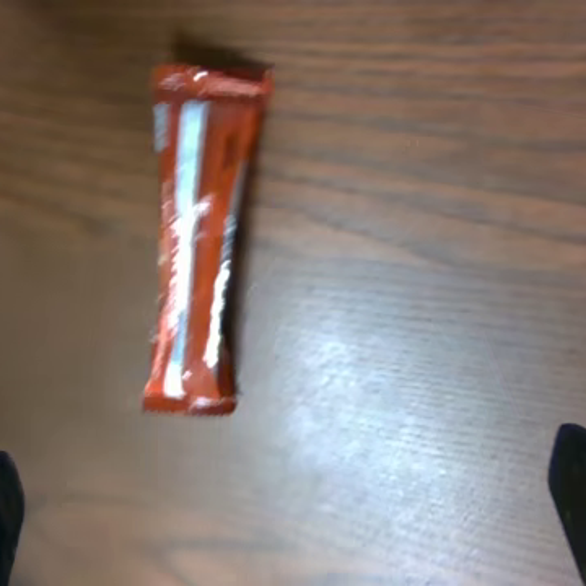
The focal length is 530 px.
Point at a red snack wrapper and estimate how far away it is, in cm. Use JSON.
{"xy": [207, 108], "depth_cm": 22.2}
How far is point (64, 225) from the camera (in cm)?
28.9
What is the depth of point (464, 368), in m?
0.24
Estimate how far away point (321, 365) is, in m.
0.27
